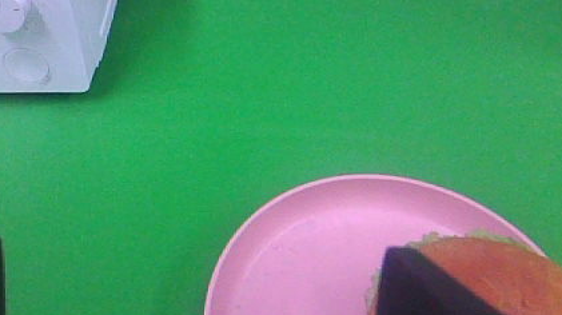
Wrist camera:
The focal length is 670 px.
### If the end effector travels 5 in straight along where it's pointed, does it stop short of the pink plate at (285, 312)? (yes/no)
yes

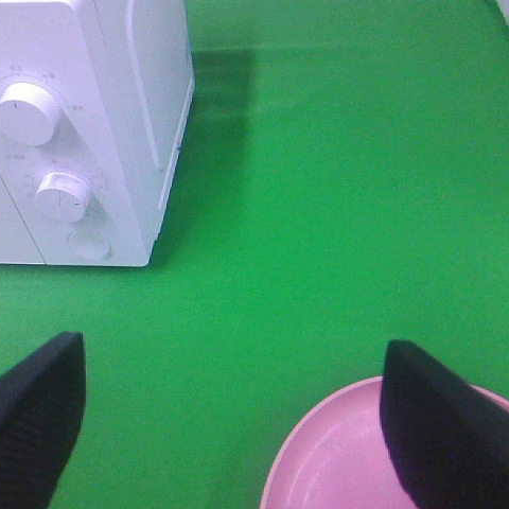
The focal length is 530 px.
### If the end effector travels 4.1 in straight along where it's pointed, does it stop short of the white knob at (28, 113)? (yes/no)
yes

